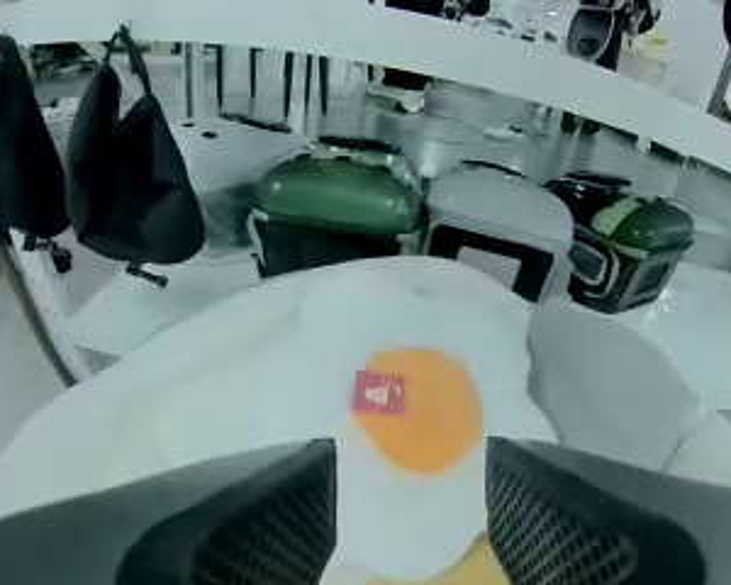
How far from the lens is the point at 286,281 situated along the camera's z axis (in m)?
0.42

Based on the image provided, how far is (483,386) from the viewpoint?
0.37m

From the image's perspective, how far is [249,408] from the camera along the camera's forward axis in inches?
13.90

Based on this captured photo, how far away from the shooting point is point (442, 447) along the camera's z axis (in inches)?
13.68

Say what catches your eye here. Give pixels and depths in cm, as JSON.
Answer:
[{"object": "egg pillow", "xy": [413, 420], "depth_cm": 35.0}]

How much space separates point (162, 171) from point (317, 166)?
29.5 cm

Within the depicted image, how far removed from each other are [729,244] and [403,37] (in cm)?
145.5

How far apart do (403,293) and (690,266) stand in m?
1.22

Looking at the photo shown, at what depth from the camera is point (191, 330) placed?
37.8 cm

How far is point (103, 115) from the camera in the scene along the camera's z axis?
0.967ft

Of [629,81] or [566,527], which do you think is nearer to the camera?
[566,527]

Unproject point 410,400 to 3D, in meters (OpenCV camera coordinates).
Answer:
(0.043, 0.107, 0.355)

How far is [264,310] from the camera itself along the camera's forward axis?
1.312 ft

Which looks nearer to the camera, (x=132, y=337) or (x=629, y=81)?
(x=629, y=81)

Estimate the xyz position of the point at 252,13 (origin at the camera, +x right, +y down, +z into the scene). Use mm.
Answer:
(-109, -248, 276)

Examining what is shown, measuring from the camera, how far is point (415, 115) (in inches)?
76.33

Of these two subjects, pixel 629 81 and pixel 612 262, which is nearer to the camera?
pixel 629 81
